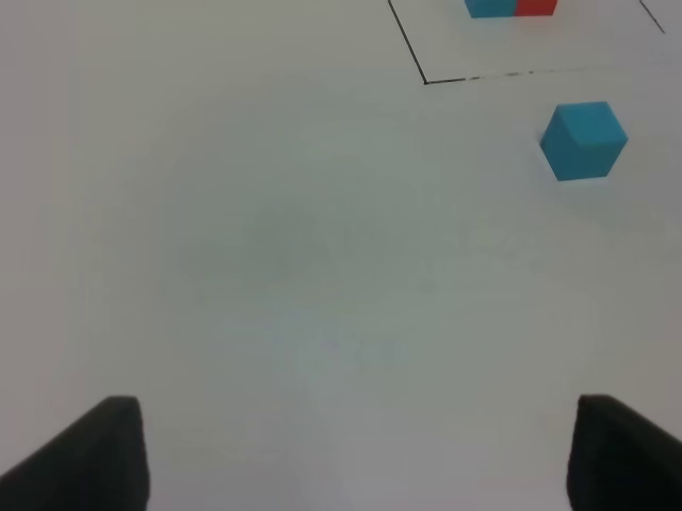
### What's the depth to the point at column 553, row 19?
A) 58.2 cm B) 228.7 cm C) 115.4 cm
A

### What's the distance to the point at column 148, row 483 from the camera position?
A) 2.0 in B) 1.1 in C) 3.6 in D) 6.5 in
C

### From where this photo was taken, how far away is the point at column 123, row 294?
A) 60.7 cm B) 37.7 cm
B

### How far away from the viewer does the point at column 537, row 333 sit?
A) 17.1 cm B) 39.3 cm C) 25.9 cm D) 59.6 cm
B

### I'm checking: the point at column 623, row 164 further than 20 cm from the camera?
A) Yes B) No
A

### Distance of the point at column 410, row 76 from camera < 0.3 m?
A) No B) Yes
A

